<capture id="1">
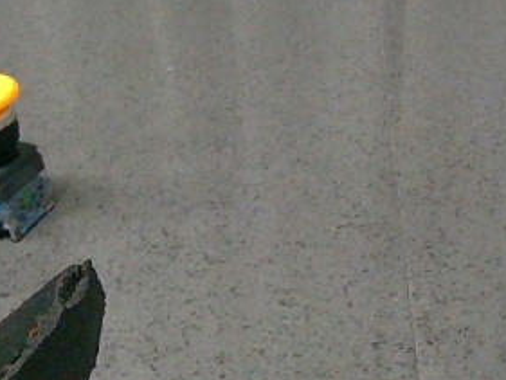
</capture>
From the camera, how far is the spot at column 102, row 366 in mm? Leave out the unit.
302

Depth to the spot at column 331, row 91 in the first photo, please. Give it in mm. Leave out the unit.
487

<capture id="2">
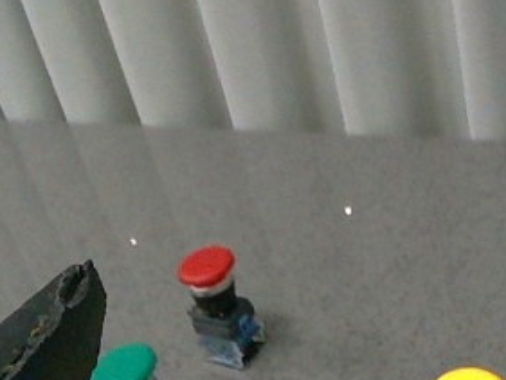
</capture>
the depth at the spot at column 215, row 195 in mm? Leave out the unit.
736

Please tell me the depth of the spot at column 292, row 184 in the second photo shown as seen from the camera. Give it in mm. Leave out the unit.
715

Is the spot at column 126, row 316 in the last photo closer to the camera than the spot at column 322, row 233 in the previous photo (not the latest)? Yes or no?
No.

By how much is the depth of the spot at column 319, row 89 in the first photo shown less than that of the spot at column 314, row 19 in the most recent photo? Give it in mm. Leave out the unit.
277

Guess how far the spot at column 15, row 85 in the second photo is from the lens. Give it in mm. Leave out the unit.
1044

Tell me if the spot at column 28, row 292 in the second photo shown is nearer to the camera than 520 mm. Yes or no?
No.

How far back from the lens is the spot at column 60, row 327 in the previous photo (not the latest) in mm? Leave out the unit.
89

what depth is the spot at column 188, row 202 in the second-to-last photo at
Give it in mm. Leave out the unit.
389

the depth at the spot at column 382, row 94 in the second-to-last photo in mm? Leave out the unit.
479

